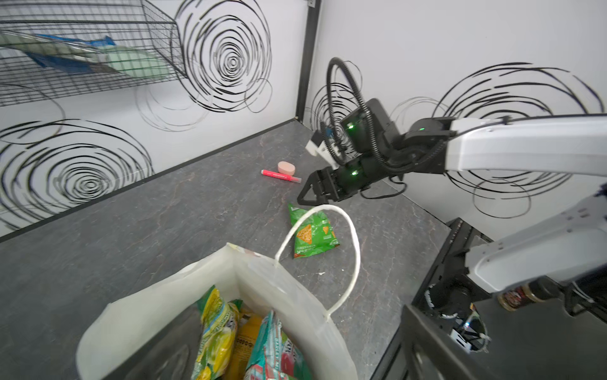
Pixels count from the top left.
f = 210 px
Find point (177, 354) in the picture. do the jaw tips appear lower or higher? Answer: higher
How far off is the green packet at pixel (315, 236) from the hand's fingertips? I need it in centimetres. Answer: 43.1 centimeters
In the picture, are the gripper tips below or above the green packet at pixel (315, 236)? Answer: below
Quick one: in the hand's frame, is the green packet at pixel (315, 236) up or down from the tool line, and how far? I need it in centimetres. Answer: down 23.9 centimeters
